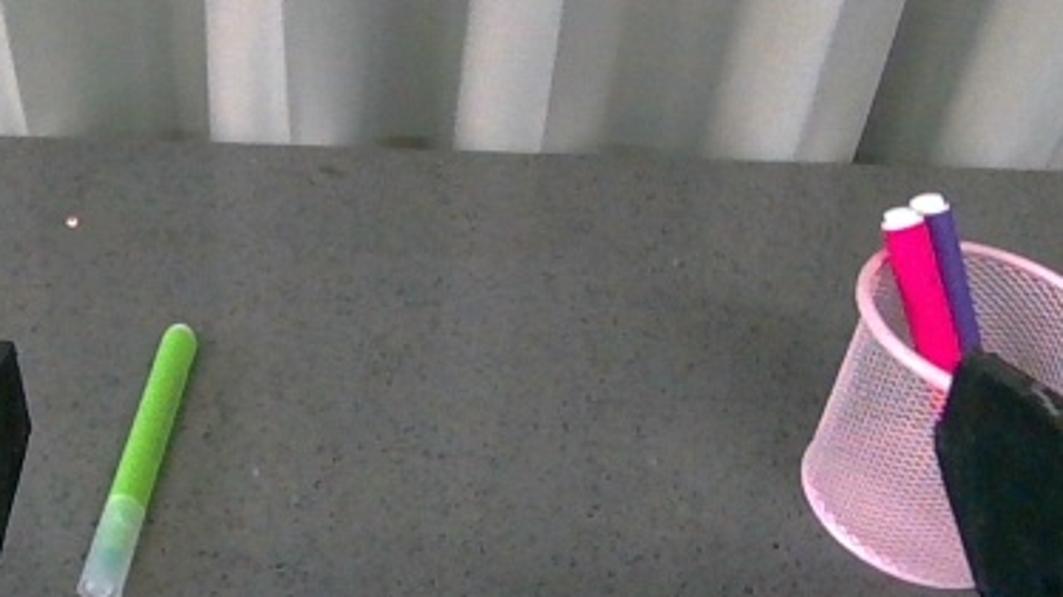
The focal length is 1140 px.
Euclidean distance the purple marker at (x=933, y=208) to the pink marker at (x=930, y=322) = 4.0 cm
